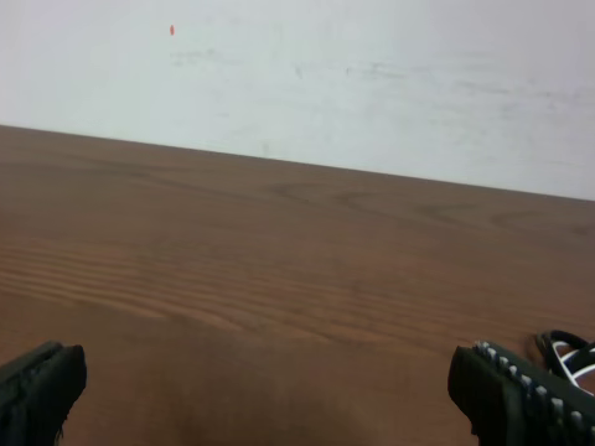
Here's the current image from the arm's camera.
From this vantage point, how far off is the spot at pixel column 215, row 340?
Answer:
306mm.
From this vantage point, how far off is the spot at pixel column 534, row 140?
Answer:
582mm.
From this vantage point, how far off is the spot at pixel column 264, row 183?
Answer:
541mm.
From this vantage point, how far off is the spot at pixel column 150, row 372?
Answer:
273mm.
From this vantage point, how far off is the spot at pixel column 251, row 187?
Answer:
529mm.
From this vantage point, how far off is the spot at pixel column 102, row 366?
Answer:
271mm.
